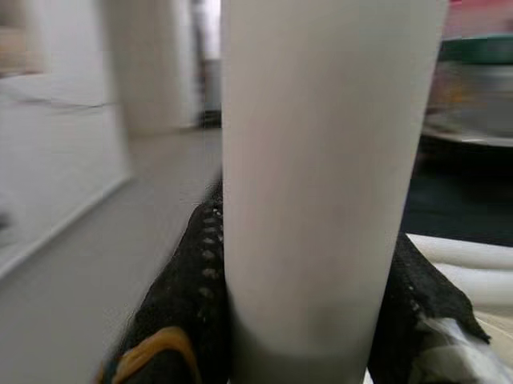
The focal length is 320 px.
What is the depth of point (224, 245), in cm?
6.0
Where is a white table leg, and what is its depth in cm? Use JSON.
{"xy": [329, 160], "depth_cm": 5.0}
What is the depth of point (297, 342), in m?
0.057
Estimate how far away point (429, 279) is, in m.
0.061
